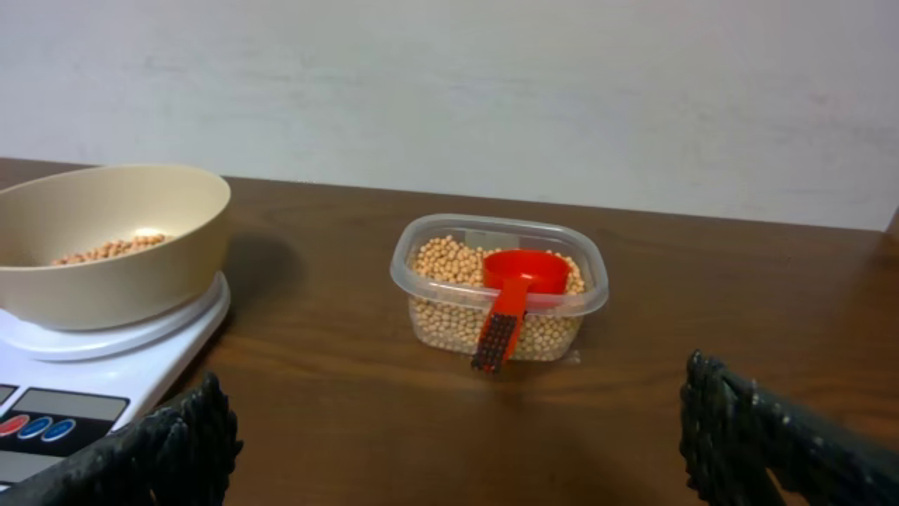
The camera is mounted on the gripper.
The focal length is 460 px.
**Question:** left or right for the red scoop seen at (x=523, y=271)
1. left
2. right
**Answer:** 2.

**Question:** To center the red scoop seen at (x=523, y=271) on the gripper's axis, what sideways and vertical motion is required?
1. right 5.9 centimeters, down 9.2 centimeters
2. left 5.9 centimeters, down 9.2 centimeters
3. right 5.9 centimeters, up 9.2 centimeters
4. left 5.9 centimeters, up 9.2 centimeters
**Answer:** 1.

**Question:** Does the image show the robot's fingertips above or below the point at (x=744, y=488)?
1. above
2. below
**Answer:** 1.

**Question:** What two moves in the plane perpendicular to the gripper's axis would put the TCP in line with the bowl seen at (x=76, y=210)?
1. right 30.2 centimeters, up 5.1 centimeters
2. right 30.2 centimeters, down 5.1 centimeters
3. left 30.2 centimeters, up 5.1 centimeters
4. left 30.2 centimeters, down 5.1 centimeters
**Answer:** 4.

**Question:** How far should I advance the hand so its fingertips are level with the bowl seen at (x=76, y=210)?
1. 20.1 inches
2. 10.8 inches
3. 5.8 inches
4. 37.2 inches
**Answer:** 2.

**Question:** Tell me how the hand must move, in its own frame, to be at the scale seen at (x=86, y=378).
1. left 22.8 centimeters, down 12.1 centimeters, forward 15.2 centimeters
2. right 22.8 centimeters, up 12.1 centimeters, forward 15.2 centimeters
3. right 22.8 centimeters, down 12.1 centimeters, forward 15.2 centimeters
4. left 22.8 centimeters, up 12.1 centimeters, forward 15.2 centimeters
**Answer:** 1.

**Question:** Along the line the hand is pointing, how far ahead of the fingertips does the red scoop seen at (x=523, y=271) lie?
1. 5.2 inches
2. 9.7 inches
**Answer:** 2.

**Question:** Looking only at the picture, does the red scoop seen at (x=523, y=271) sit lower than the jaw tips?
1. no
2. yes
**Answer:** 1.

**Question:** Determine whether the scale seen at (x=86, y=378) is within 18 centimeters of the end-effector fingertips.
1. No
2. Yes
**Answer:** 1.

